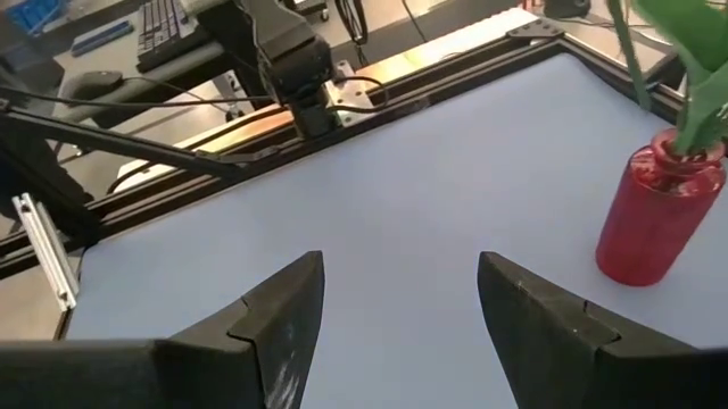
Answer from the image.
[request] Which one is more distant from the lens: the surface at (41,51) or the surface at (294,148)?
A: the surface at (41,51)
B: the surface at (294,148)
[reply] A
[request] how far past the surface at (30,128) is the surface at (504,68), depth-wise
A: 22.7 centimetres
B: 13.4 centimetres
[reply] B
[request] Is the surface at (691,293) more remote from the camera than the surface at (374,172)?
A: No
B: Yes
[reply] A
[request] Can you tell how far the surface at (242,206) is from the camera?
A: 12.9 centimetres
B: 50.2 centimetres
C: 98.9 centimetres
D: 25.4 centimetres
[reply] B
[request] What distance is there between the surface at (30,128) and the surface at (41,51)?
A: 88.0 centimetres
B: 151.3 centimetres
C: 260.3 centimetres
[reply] C
